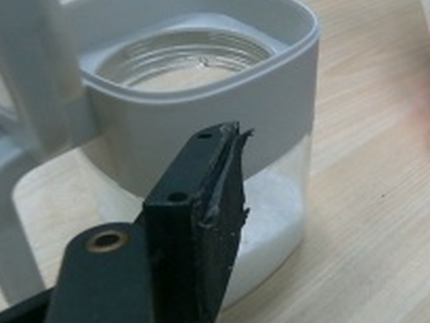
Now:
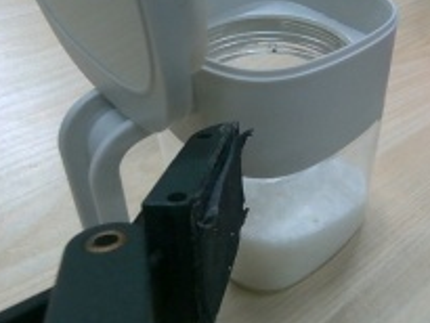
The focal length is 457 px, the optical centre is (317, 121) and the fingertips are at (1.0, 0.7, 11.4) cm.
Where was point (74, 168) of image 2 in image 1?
out of view
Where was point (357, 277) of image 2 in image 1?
[294, 298]
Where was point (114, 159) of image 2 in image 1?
[2, 190]
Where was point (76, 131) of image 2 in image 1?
out of view
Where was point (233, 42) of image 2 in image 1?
[160, 57]
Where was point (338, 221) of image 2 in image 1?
[273, 239]
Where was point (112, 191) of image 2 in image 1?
[2, 225]
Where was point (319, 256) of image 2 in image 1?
[255, 277]
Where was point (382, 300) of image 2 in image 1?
[319, 321]
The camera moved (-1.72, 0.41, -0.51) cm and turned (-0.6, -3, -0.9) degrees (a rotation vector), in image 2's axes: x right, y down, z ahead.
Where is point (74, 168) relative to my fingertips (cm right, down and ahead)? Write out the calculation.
Match in image 1: out of view, so can't triangulate
Depth ≈ 12.7 cm
Right of the camera = (x - centre x) × depth / focal length = (74 - 317) × 12.7 / 457 = -6.8 cm
Down from the camera = (y - centre y) × depth / focal length = (168 - 121) × 12.7 / 457 = 1.3 cm
From the fingertips = (right, down, depth) - fingertips = (-6.8, 1.3, 12.7) - (1.0, 0.7, 11.4) = (-7.8, 0.6, 1.3) cm
Would closing now pinch that exact spot? no
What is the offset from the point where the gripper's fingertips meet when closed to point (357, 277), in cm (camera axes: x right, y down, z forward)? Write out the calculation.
Match in image 1: (294, 298)
Lens distortion: small
Without the rotation = (294, 298) rotated by (0.6, 3, 0.9) degrees = (315, 292)
Shift in x = 315 - 357 = -42 px
Pixels from centre = 315 - 317 = -2 px
Depth = (focal length × move right - pixels from centre × move ahead) / shift = (457 × (-1.72) - (-2) × (-0.51)) / (-42) = (-786.04 - 1.02) / (-42) = -787.06 / (-42) = 18.7 cm
Right of the camera = (x - centre x) × depth / focal length = (357 - 317) × 18.7 / 457 = 1.6 cm
Down from the camera = (y - centre y) × depth / focal length = (277 - 121) × 18.7 / 457 = 6.4 cm
From the fingertips = (right, down, depth) - fingertips = (1.6, 6.4, 18.7) - (1.0, 0.7, 11.4) = (0.6, 5.7, 7.3) cm
Would closing now pinch that exact spot? no
